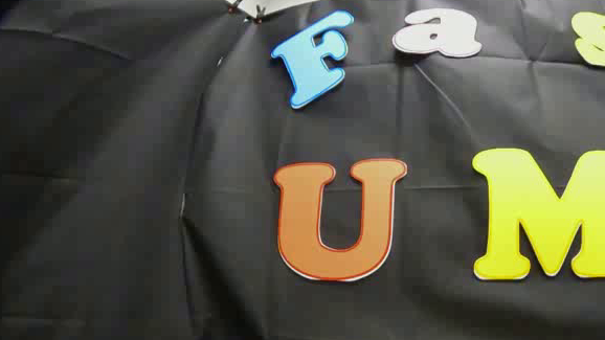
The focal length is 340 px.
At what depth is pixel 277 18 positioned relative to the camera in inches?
42.20

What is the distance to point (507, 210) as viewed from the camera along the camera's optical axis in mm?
552

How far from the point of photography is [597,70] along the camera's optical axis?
56.3cm

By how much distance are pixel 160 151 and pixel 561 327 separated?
1.05m

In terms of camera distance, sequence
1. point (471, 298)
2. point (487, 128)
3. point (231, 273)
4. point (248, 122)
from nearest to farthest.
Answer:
point (471, 298)
point (487, 128)
point (231, 273)
point (248, 122)

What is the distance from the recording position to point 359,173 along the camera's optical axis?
0.72 m

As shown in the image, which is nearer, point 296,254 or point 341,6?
point 296,254

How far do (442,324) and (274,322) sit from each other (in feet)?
1.22

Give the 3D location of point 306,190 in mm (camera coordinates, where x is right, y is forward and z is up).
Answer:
(9, 769, -53)

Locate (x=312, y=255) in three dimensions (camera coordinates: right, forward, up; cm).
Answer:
(1.8, 70.2, -20.6)

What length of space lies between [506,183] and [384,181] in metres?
0.25

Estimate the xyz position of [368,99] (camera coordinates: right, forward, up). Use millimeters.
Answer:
(147, 792, 195)

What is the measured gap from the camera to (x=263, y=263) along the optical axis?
74.6cm

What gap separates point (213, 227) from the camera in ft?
2.64

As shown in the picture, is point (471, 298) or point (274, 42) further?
point (274, 42)

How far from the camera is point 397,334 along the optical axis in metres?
0.56

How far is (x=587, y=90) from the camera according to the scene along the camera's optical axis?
1.835 feet

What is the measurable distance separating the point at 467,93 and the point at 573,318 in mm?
598

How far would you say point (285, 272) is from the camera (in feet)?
2.35

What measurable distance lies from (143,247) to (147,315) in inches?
7.02

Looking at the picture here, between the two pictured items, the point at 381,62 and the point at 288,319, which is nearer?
the point at 288,319

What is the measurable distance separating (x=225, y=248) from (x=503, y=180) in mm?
644

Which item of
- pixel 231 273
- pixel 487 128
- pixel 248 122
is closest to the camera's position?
pixel 487 128
